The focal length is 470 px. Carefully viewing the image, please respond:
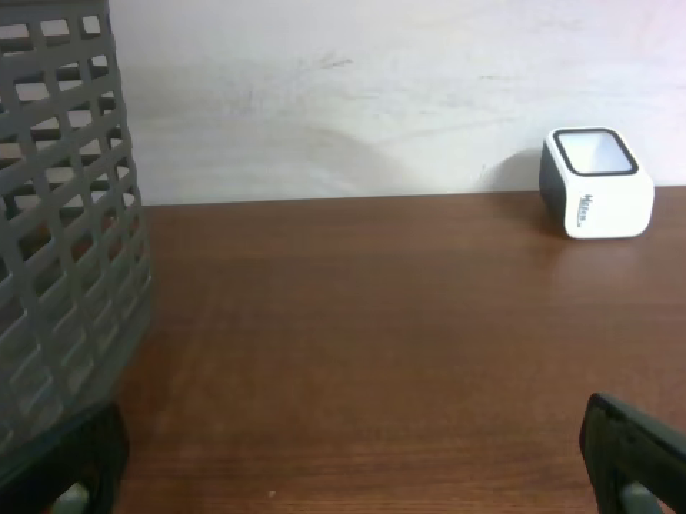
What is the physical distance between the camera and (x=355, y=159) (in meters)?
0.613

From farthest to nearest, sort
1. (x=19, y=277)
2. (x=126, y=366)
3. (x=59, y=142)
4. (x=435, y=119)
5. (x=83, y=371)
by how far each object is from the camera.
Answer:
1. (x=435, y=119)
2. (x=126, y=366)
3. (x=83, y=371)
4. (x=59, y=142)
5. (x=19, y=277)

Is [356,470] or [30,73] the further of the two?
[356,470]

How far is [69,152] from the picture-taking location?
0.275 m

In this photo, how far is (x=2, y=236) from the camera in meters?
0.219

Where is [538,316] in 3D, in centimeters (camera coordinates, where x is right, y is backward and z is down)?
(16.5, -38.7, 5.0)

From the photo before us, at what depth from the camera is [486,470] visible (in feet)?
0.879

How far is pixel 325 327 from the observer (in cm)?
39.6

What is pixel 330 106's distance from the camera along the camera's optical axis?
58.3cm

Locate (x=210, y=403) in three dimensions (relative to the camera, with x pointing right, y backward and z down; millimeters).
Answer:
(-94, -331, 104)

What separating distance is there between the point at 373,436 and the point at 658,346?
233 millimetres

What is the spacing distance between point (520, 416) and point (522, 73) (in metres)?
0.420

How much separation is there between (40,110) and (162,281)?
0.254m

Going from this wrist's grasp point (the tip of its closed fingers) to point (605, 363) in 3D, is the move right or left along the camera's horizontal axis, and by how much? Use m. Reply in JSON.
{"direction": "right", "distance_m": 0.192}

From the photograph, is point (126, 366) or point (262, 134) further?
point (262, 134)

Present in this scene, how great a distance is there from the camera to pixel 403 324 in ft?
1.281

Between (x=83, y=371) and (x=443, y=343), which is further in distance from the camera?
(x=443, y=343)

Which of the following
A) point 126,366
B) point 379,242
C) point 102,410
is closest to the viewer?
point 102,410

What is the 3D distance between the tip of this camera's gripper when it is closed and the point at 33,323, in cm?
22.0

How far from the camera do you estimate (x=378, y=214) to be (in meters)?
0.584

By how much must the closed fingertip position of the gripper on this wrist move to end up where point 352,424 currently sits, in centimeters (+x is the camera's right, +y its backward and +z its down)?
(0.4, -20.9, 7.6)

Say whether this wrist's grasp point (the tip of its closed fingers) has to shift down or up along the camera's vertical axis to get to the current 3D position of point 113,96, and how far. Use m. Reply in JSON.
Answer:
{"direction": "up", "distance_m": 0.149}

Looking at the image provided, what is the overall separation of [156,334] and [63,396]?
130 mm

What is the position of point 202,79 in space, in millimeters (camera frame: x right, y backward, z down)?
(-174, -579, -220)

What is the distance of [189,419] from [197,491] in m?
0.059

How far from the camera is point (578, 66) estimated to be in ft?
1.771

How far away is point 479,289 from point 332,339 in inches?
5.84
